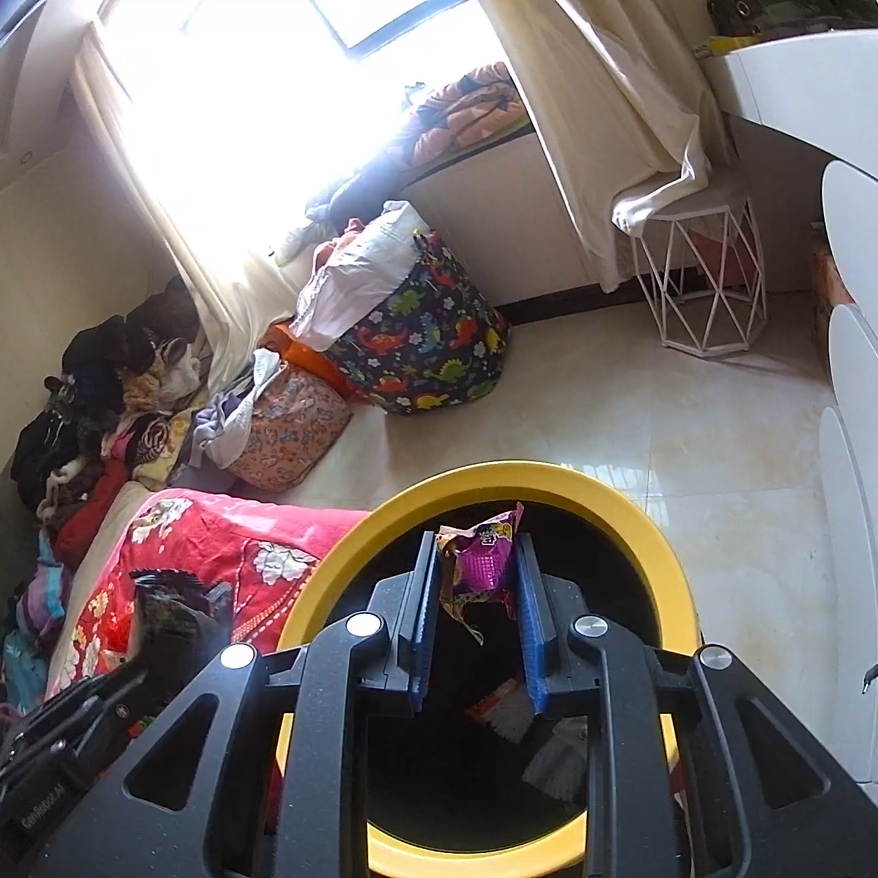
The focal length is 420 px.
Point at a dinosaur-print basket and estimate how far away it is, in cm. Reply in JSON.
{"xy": [432, 346], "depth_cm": 115.2}
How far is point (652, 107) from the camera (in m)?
0.61
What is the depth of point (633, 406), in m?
0.98
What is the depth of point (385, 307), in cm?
104.7
